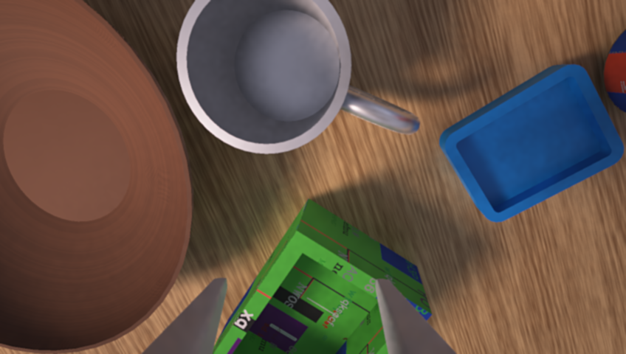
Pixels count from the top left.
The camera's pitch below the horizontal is 73 degrees.
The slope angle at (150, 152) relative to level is 30 degrees.
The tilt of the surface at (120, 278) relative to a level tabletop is 38 degrees.
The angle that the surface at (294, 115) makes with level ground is 0 degrees.
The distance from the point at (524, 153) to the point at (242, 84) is 0.162 meters.
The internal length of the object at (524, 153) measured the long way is 0.064 meters.
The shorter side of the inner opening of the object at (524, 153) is 0.048 meters.
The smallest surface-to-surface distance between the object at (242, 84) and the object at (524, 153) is 0.025 meters.
